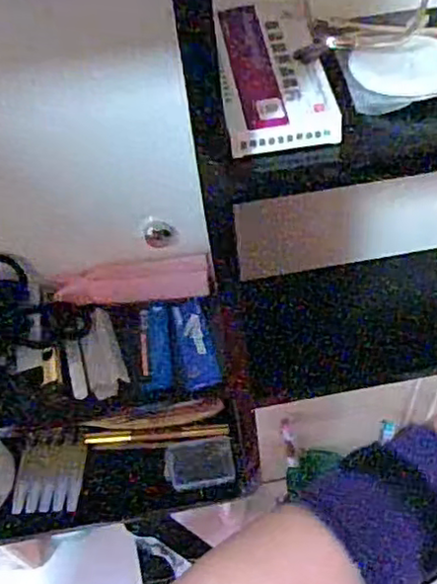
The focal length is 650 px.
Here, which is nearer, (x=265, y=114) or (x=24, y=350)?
(x=265, y=114)

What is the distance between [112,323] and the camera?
18.88 inches

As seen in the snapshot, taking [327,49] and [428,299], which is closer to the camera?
[327,49]

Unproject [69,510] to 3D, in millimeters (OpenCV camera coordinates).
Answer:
(-140, 205, 599)

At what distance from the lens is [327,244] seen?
50.6 centimetres

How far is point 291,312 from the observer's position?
0.50 m

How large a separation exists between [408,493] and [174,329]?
201 millimetres

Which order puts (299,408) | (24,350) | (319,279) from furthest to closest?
(299,408)
(319,279)
(24,350)

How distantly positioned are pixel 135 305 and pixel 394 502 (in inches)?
9.50

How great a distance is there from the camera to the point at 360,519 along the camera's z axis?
0.34m

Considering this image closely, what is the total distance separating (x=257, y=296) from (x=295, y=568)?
0.751 feet

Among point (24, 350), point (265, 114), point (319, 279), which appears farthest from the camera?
point (319, 279)

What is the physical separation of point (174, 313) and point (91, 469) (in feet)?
0.73

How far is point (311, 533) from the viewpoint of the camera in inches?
12.16

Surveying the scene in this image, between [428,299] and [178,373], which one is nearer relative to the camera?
[178,373]

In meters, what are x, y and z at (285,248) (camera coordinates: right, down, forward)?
(0.051, -0.030, 0.495)

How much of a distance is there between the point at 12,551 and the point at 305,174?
2.310ft

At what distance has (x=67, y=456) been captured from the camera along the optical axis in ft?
1.98

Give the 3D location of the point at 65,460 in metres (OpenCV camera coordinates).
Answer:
(-0.142, 0.158, 0.602)

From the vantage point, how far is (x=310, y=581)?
0.981 ft

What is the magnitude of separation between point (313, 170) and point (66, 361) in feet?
0.74

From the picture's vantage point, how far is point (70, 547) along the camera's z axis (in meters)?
0.86

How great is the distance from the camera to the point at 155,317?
47.1 cm
